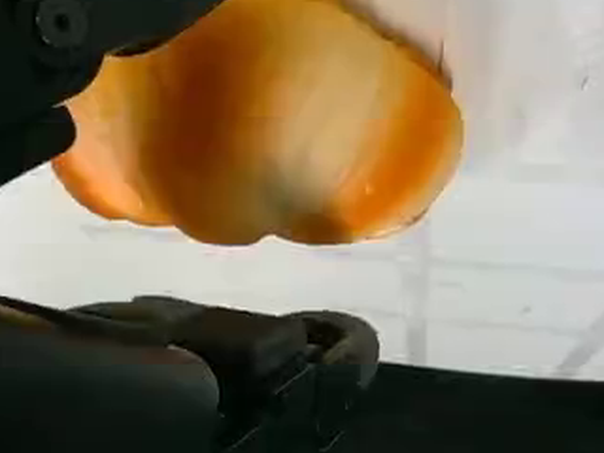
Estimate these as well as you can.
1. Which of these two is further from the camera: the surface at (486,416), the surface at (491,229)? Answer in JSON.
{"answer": "surface at (486,416)"}
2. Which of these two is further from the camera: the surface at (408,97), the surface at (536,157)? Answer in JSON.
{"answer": "surface at (536,157)"}
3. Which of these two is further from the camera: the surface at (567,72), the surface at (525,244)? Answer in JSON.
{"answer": "surface at (525,244)"}
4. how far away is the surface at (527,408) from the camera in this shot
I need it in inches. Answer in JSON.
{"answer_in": 29.0}
